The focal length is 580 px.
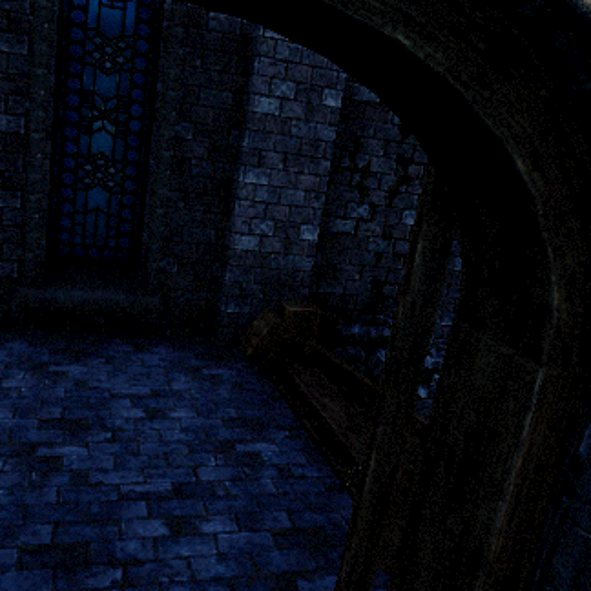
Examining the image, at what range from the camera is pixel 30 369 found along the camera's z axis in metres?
5.38

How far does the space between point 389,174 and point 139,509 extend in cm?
498

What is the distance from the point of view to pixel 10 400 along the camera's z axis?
15.6 feet

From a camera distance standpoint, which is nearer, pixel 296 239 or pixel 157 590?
pixel 157 590

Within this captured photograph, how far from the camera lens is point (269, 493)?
4.17m

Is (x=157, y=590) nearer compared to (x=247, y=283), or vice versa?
(x=157, y=590)

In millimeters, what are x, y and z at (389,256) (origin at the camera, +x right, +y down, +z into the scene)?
(1158, -503, 7533)

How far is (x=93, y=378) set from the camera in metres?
5.43

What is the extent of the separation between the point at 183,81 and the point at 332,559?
480 centimetres

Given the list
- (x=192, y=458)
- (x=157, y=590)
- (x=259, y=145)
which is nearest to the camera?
(x=157, y=590)

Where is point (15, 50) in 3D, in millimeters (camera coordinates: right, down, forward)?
(-2728, -2371, 5472)

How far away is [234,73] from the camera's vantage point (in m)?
6.23

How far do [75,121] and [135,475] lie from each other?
405 cm

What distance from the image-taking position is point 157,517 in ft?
12.1

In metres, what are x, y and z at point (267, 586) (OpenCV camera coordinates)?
(-0.18, 1.65, 3.31)

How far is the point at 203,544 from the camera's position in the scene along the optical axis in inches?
139

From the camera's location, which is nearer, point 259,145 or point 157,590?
point 157,590

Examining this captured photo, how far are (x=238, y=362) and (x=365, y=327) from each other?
1.88 meters

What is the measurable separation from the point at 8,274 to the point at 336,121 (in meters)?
3.93

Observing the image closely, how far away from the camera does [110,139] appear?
252 inches

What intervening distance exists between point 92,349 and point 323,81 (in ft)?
12.4

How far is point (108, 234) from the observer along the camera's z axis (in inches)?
264

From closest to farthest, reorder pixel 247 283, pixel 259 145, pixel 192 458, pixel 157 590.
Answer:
pixel 157 590 → pixel 192 458 → pixel 259 145 → pixel 247 283
